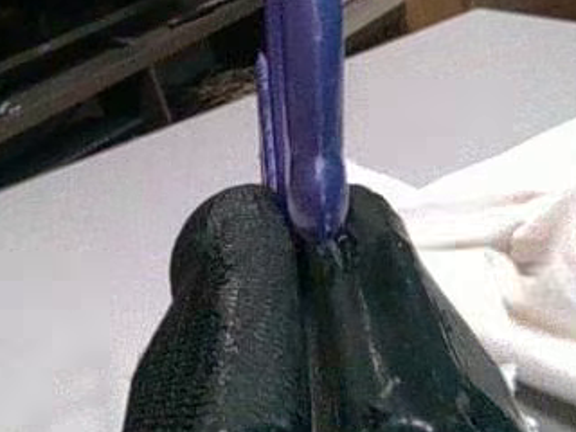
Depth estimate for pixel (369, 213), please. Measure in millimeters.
85 mm

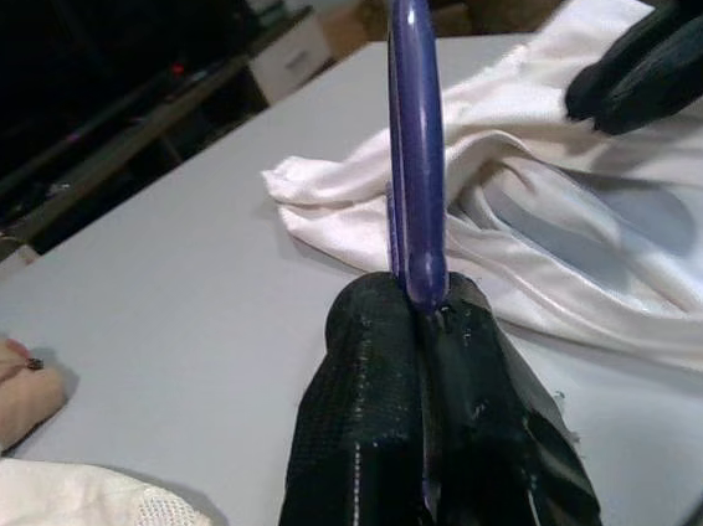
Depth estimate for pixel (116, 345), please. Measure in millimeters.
425 mm

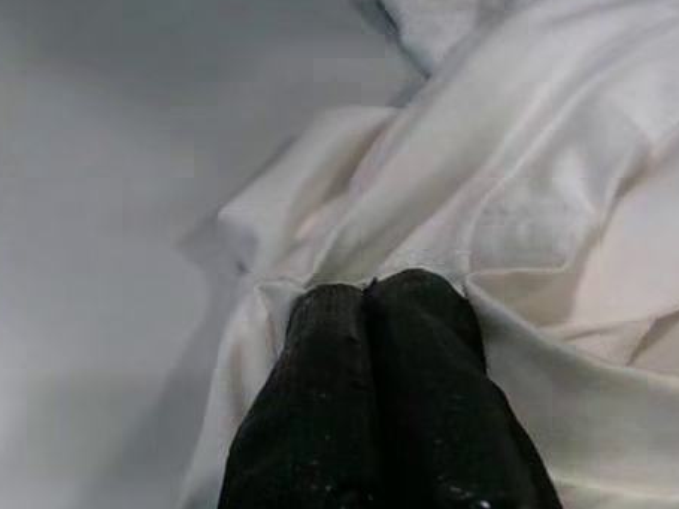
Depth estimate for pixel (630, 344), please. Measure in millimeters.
103 mm

